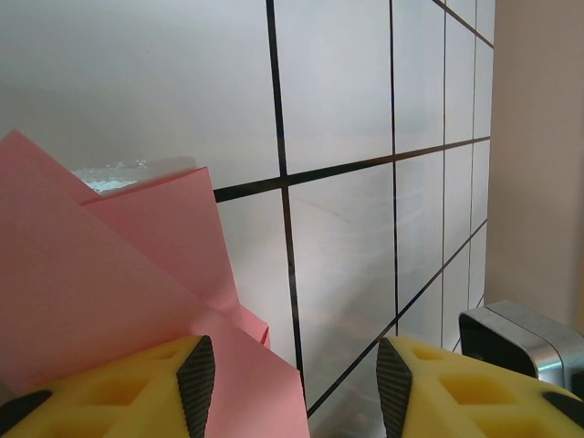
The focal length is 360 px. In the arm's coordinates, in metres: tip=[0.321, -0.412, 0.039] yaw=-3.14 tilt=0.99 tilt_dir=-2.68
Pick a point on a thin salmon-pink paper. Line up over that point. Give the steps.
Thin salmon-pink paper: pixel (86, 301)
Where the gripper would land: (241, 335)
Offset right in the image ≈ -0.040 m
Offset up in the image ≈ 0.019 m
Image right, in the arm's axes = (cos(yaw), sin(yaw)) = (cos(-3.14), sin(-3.14)) = (-1.000, -0.002)
Image up, in the arm's axes = (-sin(yaw), cos(yaw)) = (0.002, -1.000)
Move = offset right * image right + offset up * image up = -0.040 * (-1.000, -0.002) + 0.019 * (0.002, -1.000) = (0.040, -0.019) m
Target = tip + move = (0.321, -0.412) + (0.040, -0.019) = (0.361, -0.431) m
Distance to move = sqrt(0.040^2 + (-0.019)^2) = 0.044 m
Already lined up (within 0.02 m)? 0.044 >= 0.02, so no
